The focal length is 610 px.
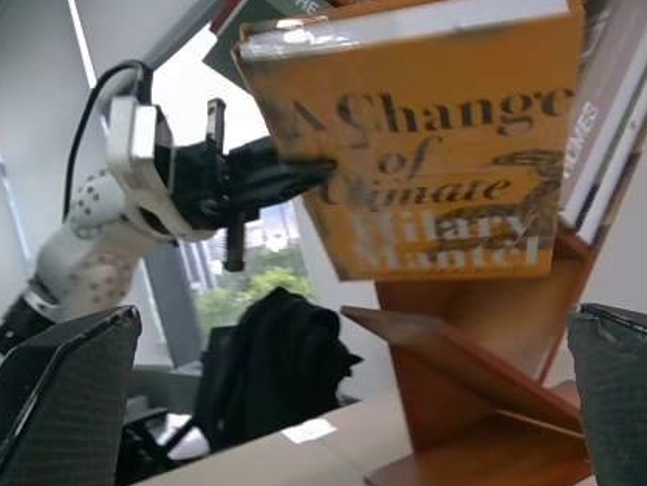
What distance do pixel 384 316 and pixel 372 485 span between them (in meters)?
0.17

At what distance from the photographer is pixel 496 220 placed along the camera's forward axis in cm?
38.3

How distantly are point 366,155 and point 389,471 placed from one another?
1.108 ft

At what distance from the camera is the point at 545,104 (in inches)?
11.99

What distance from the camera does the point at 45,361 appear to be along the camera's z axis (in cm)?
7.2

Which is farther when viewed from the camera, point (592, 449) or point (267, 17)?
point (267, 17)

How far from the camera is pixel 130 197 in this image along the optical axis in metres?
0.36

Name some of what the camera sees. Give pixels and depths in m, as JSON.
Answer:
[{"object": "book", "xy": [435, 136], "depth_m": 0.334}]

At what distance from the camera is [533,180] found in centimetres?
35.0

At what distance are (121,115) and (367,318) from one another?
267 millimetres

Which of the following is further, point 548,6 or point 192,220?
point 192,220

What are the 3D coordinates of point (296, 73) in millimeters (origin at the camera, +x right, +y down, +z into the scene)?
(-14, -86, 313)

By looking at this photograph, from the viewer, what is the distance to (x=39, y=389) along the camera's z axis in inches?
2.65

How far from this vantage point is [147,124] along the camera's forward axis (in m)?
0.34

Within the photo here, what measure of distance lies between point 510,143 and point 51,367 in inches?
11.68

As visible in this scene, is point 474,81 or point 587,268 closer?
point 474,81

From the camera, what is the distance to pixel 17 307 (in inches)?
17.47

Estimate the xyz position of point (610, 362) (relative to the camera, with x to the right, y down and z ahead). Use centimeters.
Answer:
(4.1, 1.7, 8.8)
